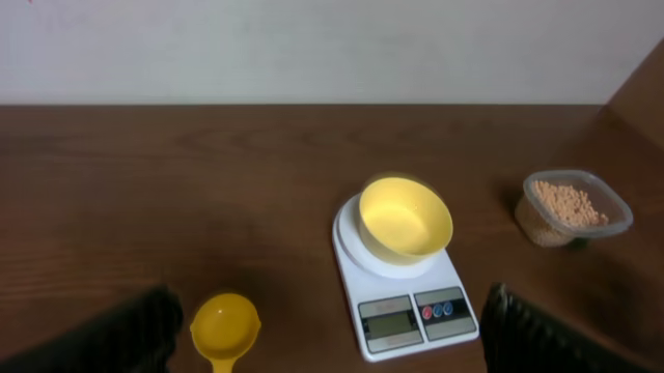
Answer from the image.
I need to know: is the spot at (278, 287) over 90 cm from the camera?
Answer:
no
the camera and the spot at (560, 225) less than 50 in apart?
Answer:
yes
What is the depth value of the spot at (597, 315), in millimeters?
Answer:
roughly 464 mm
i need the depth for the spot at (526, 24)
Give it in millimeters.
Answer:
roughly 665 mm
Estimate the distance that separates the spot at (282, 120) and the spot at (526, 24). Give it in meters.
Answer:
roughly 0.521 m
